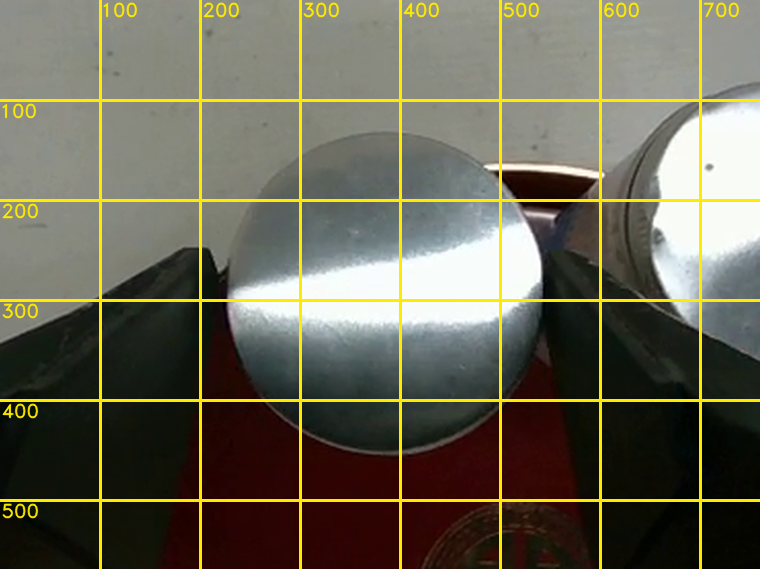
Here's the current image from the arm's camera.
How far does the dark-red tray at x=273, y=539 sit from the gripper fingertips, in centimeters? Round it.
around 17 centimeters

